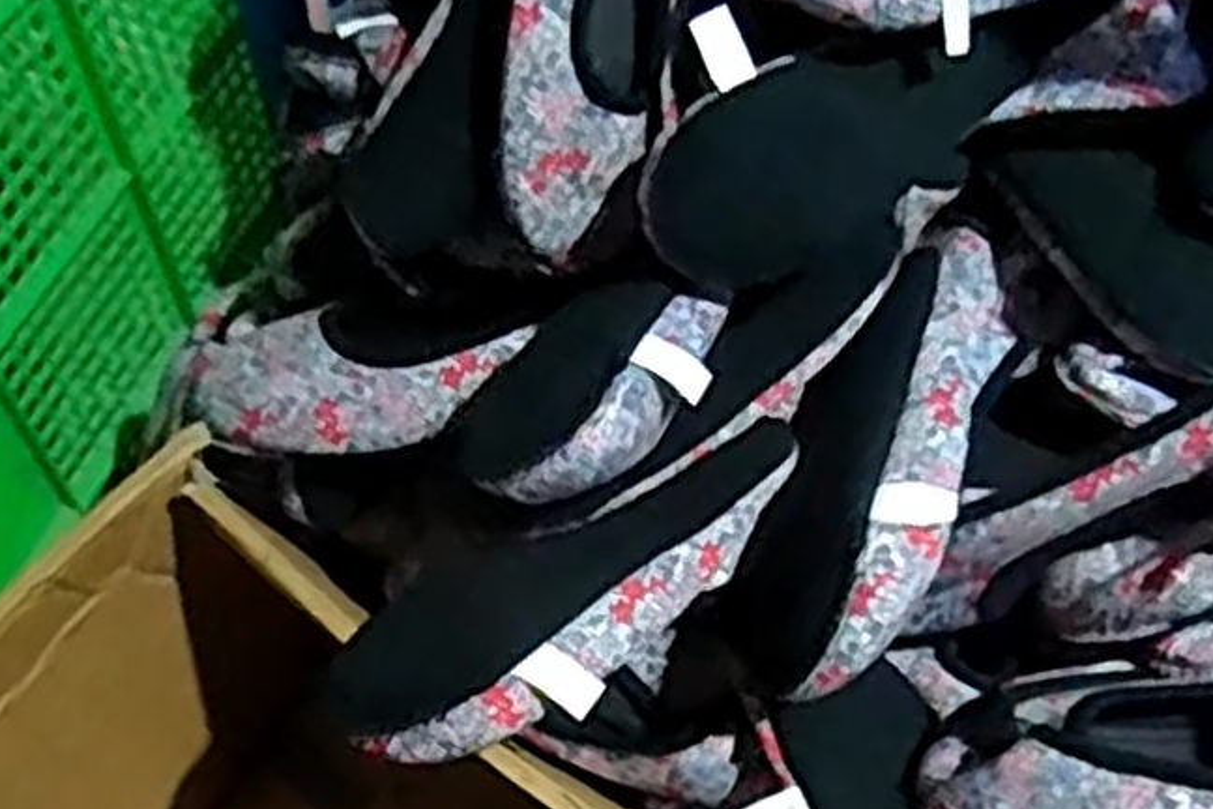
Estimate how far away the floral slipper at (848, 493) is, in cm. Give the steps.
Edges: (976, 232), (780, 701)
Physical span parallel to the image plane ≈ 25.0 cm
Apparent span = √((976 − 780)² + (701 − 232)²) = 508 px
Focal length ≈ 1380 px
Depth = focal length × physical span / apparent span = 1380 × 25.0 / 508 = 67.9 cm
